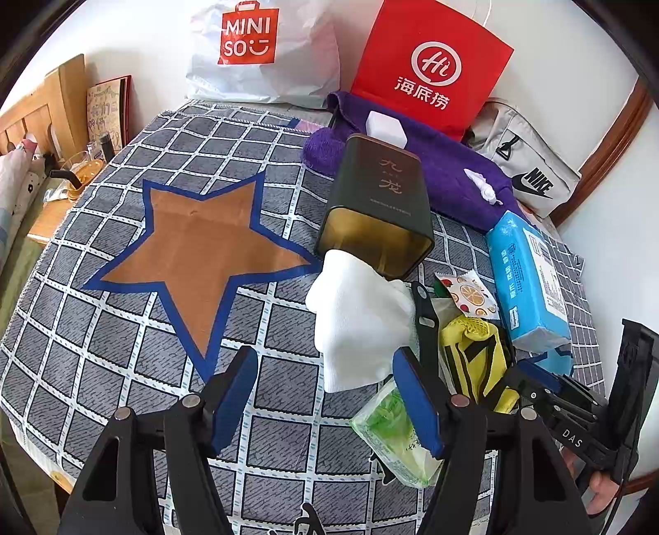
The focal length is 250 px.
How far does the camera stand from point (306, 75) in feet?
0.889

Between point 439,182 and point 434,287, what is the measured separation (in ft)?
0.600

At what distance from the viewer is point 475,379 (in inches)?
6.25

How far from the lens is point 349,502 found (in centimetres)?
12.0

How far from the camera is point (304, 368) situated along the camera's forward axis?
0.157 m

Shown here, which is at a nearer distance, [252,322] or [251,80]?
[252,322]

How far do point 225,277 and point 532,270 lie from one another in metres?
0.292

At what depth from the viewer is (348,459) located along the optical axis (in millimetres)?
136

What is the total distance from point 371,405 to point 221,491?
0.359 ft

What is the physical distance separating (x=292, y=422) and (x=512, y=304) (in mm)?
241

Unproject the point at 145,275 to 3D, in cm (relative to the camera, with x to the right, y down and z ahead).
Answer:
(-13.6, -0.8, 15.6)

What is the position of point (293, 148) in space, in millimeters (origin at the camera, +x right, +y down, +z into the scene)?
(-37, -163, 267)

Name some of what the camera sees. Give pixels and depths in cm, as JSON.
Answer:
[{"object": "white sponge", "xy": [386, 128], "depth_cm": 29.9}, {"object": "green wipes pack", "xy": [393, 436], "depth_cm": 12.7}, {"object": "dark green tin", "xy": [377, 210], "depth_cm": 15.9}, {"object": "purple towel", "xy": [449, 173], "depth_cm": 34.1}, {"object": "white cloth", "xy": [361, 325], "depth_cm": 13.4}]

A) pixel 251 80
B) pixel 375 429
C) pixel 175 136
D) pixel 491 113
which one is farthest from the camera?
pixel 491 113

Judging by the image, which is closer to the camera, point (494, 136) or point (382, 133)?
point (382, 133)

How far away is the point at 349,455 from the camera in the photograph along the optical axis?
0.137m

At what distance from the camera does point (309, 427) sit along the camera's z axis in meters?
0.142

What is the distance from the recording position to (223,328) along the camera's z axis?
0.156 m
